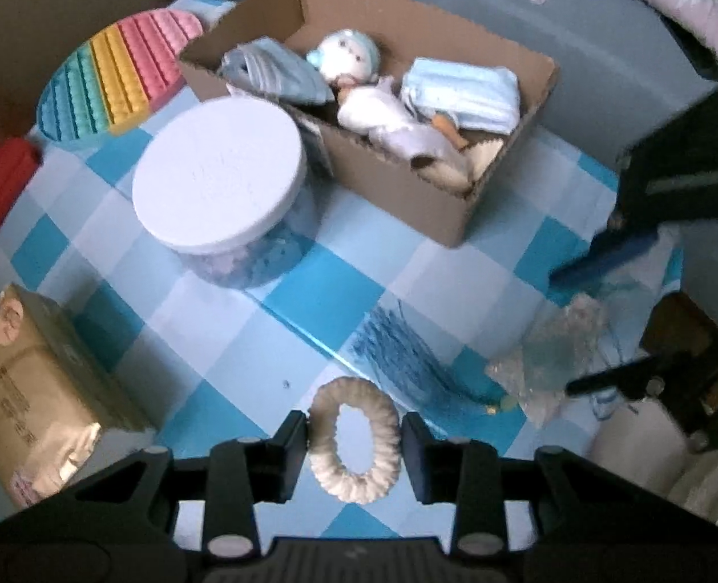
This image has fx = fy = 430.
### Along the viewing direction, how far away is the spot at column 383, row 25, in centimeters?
28.0 centimeters

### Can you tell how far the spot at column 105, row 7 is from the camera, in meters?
0.761 meters

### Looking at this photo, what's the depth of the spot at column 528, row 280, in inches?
9.8 inches

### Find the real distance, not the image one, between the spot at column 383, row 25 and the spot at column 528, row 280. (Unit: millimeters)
217 millimeters

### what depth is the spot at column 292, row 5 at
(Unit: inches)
11.7 inches

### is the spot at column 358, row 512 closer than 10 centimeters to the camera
No

